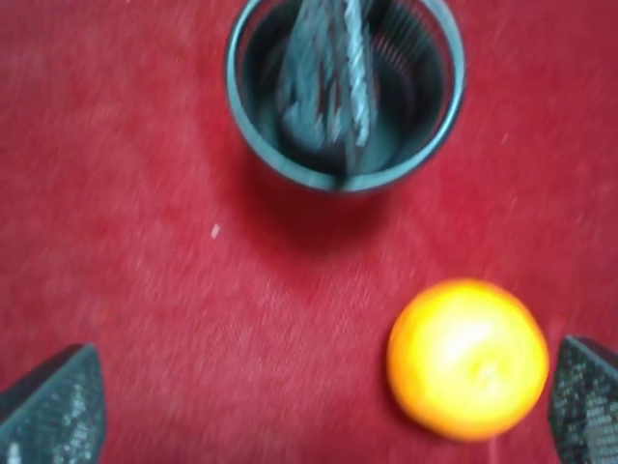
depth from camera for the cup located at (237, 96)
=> 21.3 centimetres
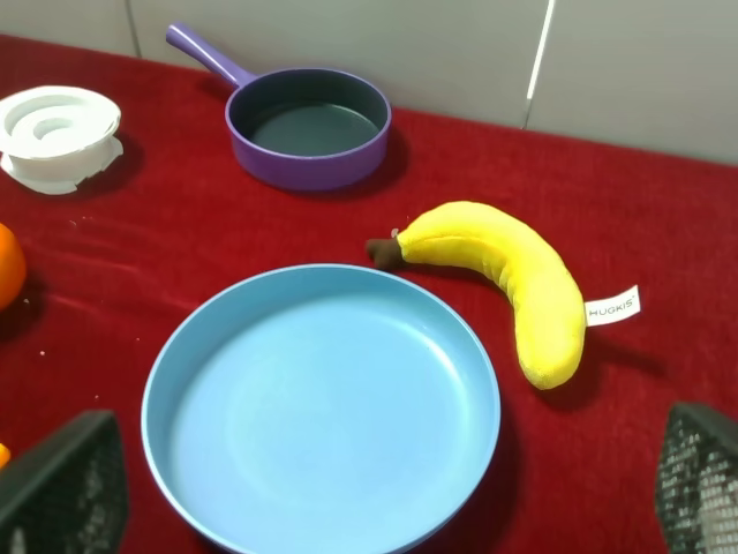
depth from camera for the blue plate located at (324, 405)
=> 44.4 centimetres
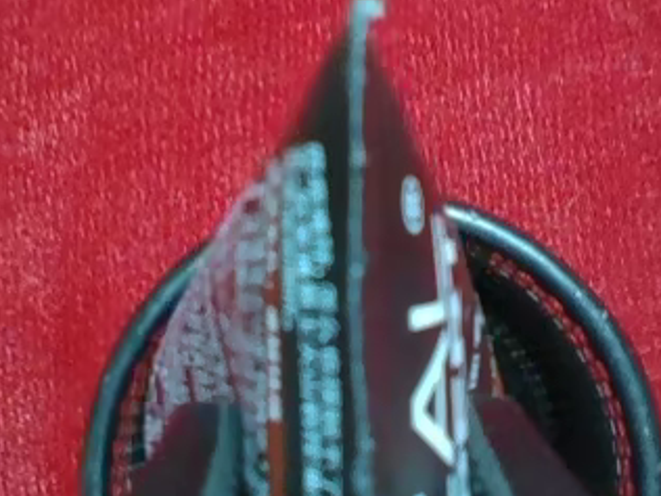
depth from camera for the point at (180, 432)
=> 11.0 centimetres
